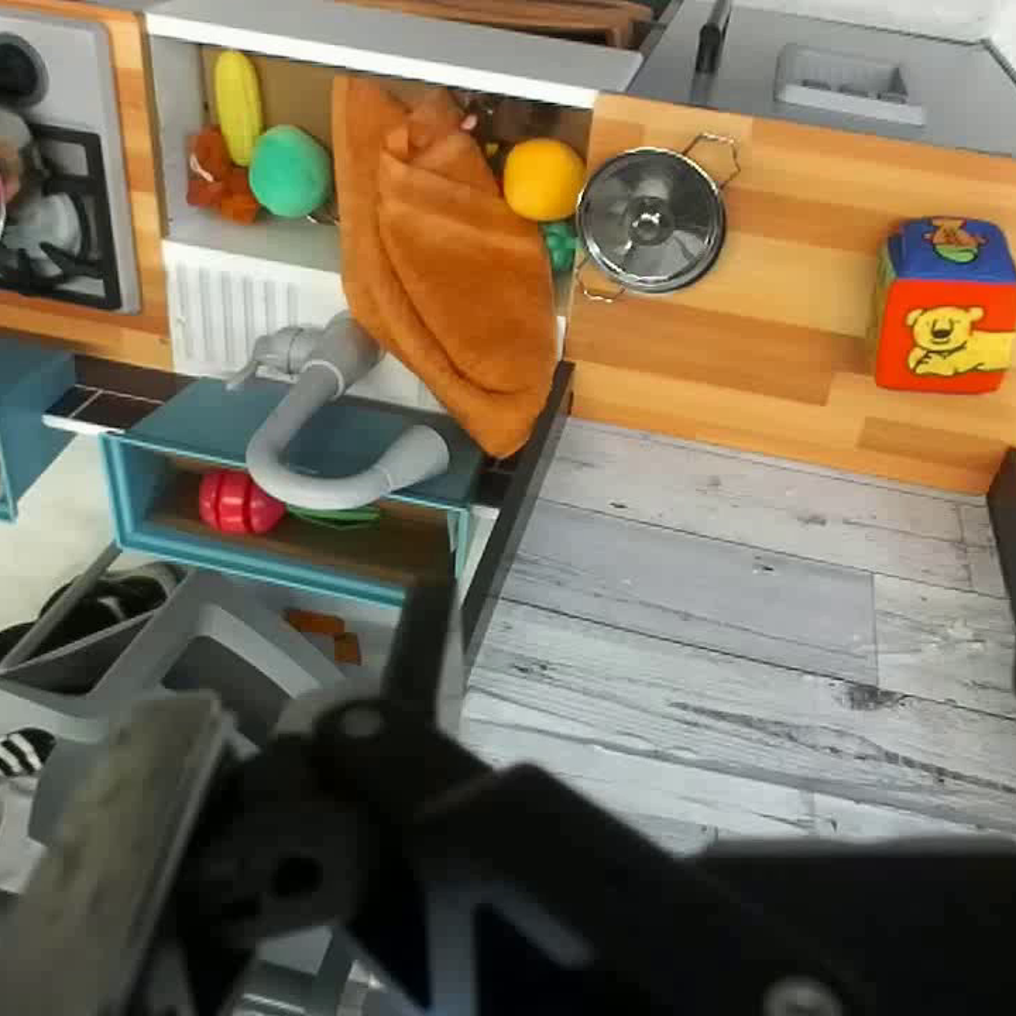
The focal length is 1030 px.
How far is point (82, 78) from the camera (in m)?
0.789
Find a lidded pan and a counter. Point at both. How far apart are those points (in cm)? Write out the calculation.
Lidded pan: at (652, 218), depth ~ 70.0 cm
Counter: at (766, 240), depth ~ 72.5 cm
Offset across the image ~ 8.2 cm
Depth offset = 72.5 - 70.0 = 2.5 cm
Straight-line distance = sqrt(offset across the image**2 + depth offset**2) = sqrt(8.2**2 + 2.5**2) = 8.6 cm
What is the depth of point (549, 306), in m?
0.796
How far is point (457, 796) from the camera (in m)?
0.093
